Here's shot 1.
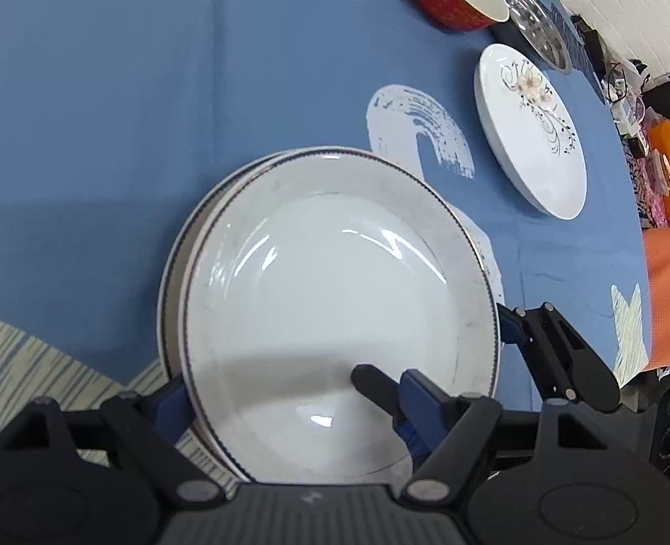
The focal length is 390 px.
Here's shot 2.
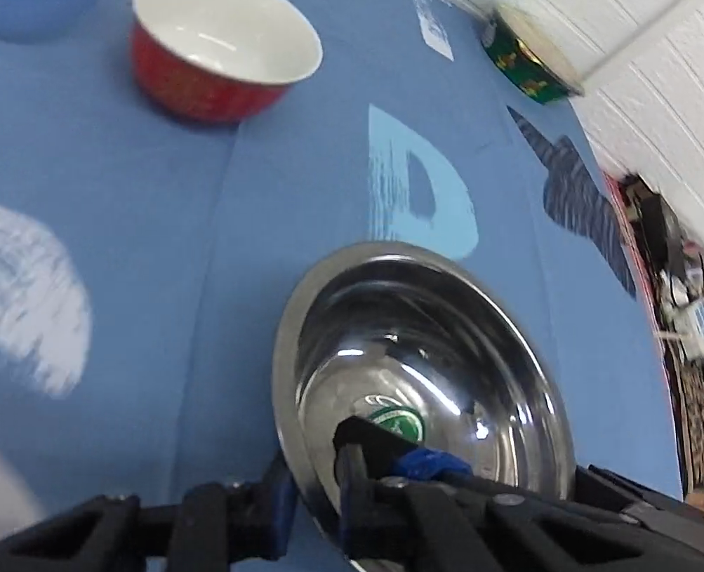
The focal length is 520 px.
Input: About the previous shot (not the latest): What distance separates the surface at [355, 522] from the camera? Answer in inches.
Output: ~2.0 inches
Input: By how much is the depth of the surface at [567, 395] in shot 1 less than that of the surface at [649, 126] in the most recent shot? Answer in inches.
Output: 24.2 inches
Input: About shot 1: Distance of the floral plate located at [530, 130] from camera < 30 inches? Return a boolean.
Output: true
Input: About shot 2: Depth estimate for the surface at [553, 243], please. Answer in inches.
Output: ~17.3 inches
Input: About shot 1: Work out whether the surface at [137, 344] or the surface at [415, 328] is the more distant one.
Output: the surface at [415, 328]
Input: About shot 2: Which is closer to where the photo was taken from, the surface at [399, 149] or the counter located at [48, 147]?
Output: the counter located at [48, 147]
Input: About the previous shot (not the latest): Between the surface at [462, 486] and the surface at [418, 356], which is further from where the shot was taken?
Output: the surface at [418, 356]
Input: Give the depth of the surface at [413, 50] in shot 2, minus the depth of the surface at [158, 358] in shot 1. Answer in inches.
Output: 12.2 inches
